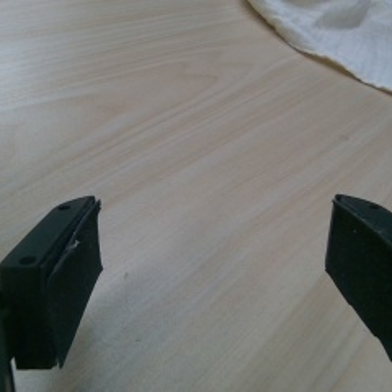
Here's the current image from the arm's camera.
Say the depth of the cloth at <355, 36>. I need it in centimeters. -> 36.1
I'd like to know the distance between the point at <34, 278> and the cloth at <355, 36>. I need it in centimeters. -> 39.4
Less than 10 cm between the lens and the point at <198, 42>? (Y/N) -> N
